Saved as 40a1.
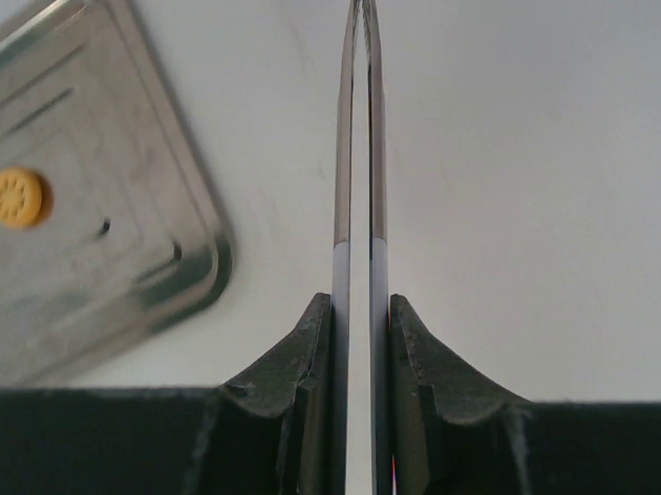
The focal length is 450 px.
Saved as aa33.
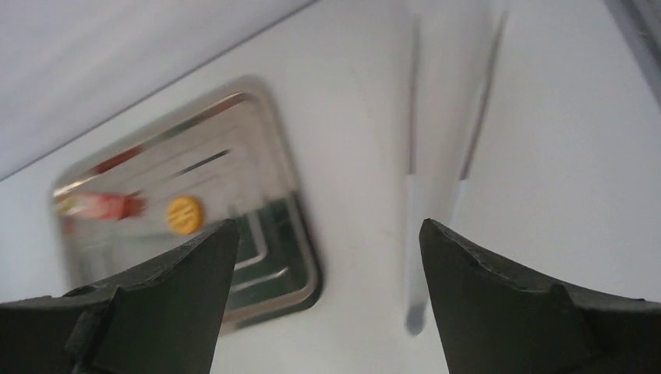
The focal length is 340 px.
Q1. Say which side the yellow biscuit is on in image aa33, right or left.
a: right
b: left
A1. b

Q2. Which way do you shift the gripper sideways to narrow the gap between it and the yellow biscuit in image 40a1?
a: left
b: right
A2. a

